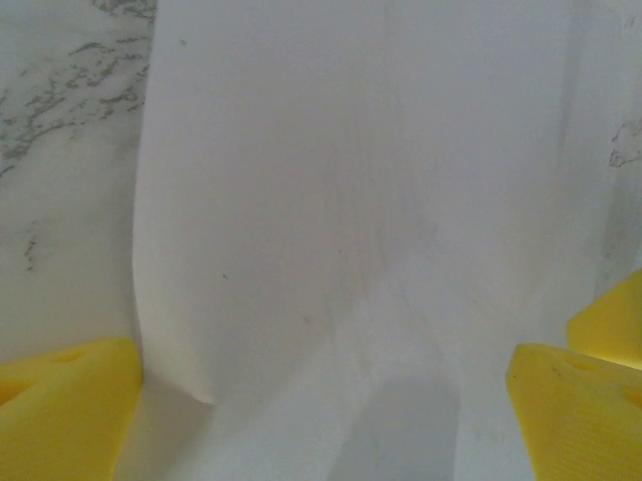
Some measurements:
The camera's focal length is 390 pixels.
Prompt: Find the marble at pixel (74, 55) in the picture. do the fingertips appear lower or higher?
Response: lower

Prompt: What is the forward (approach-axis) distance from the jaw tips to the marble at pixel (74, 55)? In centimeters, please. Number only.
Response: 2.5

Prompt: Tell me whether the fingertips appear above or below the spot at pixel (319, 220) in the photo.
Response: below

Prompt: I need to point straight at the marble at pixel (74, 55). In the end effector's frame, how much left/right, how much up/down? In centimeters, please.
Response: left by 5.5, up by 6.6

